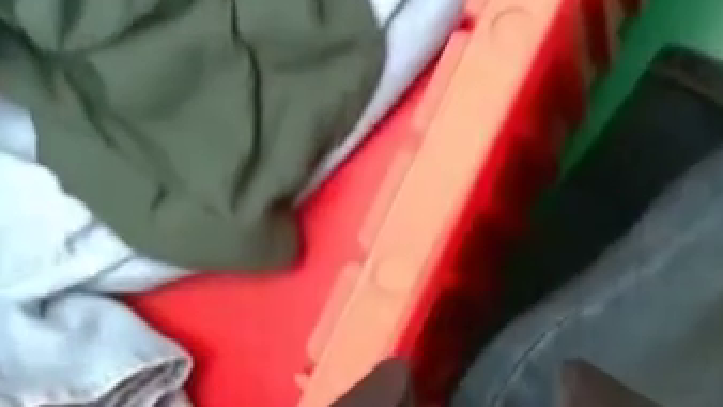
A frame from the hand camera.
Measured from the camera, the spot at pixel <221, 9> is 39.1 cm away.
Between the spot at pixel <277, 393> and the spot at pixel <621, 399>, the distance is 32.5 cm.
The scene depth at the spot at pixel <142, 138> is 41.6 cm.
In this image, the depth of the spot at pixel <445, 262> is roughly 16.9 cm.
The camera sees the spot at pixel <621, 399> at a depth of 8.6 cm.
The spot at pixel <354, 333> appears at a camera distance of 16.6 cm.
Relative to the camera, the spot at pixel <274, 401> sits at a depth of 38.9 cm.
